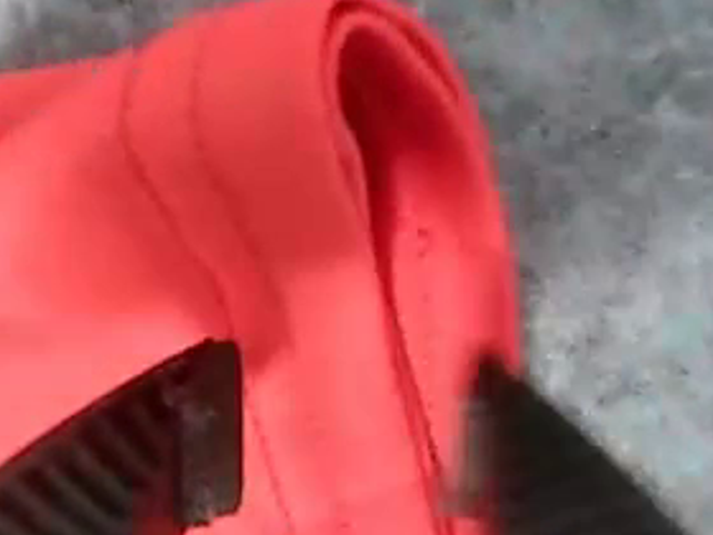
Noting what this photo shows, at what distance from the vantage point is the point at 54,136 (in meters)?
0.120

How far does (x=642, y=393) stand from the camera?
14.3cm

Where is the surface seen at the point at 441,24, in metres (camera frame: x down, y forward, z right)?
(-0.026, 0.122, 0.009)

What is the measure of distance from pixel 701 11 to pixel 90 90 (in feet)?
0.214

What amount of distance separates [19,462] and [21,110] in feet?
0.125

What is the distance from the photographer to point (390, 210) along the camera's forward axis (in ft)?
0.407

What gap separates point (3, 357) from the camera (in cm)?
13.2

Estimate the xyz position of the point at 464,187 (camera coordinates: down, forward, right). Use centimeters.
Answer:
(-0.9, 12.3, 1.2)

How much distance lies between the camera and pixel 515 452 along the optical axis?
114 mm

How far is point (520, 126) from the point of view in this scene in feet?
0.417

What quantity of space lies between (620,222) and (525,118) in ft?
0.056

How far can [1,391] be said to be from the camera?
0.439ft

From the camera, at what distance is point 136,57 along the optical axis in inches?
4.78

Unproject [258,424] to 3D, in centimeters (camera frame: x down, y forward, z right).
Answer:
(1.8, 13.5, -1.1)

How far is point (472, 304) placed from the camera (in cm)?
12.8

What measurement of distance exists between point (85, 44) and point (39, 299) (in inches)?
1.14

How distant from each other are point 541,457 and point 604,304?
0.030 metres

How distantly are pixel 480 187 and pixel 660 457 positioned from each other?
1.84 inches
